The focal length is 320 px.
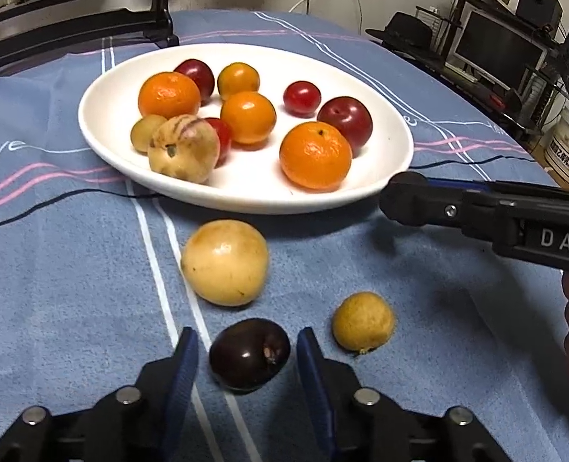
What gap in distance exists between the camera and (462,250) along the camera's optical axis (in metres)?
0.200

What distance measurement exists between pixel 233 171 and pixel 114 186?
0.245ft

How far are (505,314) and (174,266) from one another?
0.205 metres

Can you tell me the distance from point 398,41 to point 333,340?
4.301ft

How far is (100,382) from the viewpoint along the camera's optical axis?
0.102 meters

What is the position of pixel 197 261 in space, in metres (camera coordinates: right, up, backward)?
(-0.034, -0.012, -0.124)

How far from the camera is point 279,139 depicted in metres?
0.235

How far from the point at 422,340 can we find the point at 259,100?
0.175 m

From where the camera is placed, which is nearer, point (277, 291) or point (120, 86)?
point (277, 291)

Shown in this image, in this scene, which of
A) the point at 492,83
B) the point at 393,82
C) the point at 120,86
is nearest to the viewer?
the point at 120,86

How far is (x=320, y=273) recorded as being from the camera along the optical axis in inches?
6.51

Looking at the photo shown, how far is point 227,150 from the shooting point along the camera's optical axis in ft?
0.638

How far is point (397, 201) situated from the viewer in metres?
0.152

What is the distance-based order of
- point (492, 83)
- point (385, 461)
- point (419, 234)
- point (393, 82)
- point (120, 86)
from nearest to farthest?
1. point (385, 461)
2. point (419, 234)
3. point (120, 86)
4. point (393, 82)
5. point (492, 83)

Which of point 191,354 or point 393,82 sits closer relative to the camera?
point 191,354

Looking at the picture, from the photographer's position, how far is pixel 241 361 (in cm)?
10.4

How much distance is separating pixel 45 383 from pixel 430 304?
0.638 feet

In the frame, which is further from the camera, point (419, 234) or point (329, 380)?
point (419, 234)

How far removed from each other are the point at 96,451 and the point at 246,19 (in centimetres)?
63.0

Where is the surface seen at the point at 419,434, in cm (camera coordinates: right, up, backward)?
(3.7, -5.1, -6.6)

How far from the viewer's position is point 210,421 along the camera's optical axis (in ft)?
0.340

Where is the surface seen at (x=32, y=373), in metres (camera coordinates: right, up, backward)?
(-0.104, -0.059, -0.094)

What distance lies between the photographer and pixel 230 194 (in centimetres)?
14.3
